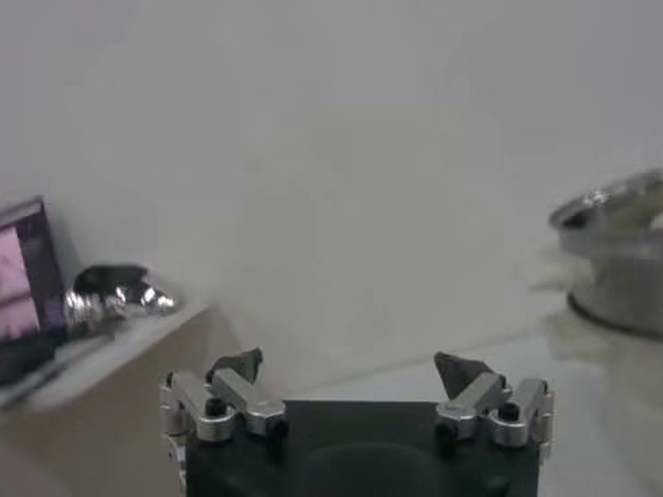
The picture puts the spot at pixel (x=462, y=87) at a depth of 25.4 in.
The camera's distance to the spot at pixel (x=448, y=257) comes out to 26.9 in.
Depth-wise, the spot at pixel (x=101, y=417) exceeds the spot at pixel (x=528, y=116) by 8.3 in.
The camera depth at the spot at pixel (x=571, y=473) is 15.6 in.
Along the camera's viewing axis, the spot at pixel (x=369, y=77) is 26.2 in out.
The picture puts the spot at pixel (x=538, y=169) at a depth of 25.4 in.
